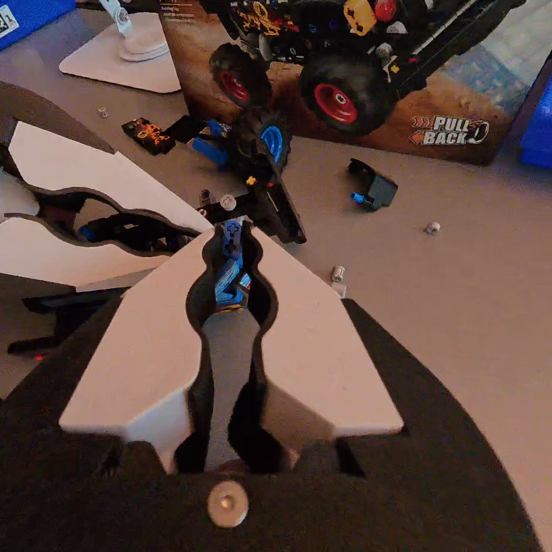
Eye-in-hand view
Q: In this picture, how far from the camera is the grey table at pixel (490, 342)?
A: About 0.202 m.
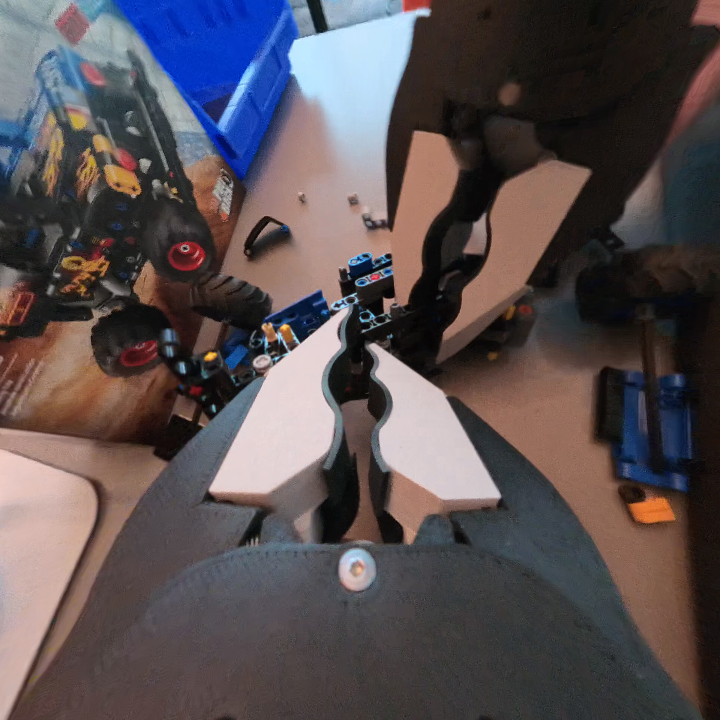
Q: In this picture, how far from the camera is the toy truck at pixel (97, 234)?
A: About 0.183 m.
